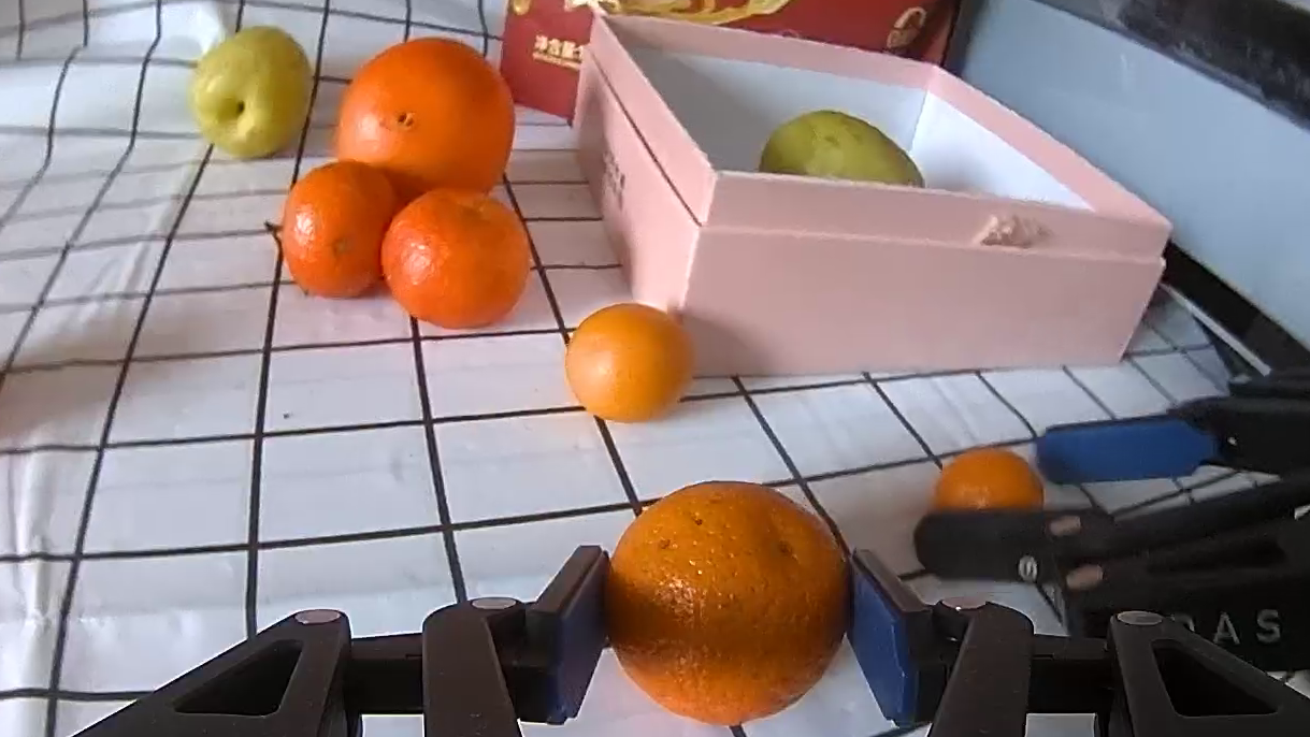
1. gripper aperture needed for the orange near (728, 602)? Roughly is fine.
4 cm
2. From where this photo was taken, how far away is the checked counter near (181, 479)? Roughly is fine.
17 cm
